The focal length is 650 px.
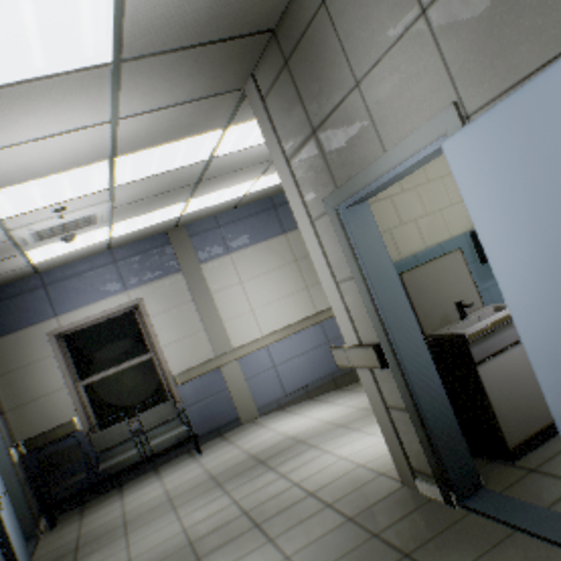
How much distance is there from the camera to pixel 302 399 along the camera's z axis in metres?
11.0

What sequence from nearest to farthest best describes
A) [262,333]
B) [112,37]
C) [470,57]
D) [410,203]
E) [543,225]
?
[543,225]
[470,57]
[112,37]
[410,203]
[262,333]

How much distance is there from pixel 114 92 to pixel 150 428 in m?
6.99

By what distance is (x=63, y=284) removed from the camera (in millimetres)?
10444

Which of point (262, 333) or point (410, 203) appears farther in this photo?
point (262, 333)

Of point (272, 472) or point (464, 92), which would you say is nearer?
point (464, 92)

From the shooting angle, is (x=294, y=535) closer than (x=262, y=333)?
Yes

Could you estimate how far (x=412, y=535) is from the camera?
415 centimetres

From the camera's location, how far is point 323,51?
3610 millimetres

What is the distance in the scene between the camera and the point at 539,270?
90.7 inches

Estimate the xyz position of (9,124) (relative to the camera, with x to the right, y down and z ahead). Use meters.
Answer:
(-1.60, -0.98, 4.27)

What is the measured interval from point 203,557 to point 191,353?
5312 millimetres

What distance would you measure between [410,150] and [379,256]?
4.12 feet

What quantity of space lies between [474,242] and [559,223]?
3.12m

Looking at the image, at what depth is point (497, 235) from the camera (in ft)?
8.22

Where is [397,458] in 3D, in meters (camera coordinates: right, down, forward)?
(0.92, 1.31, 4.91)

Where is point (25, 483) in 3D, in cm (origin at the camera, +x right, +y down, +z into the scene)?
(-321, 259, 972)

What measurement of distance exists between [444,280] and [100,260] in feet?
22.3

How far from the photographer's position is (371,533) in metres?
4.48

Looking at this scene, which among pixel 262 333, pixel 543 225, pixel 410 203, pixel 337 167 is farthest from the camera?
pixel 262 333

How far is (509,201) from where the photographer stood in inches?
91.4

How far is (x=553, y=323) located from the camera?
235 centimetres

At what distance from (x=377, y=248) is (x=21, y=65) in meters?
2.26
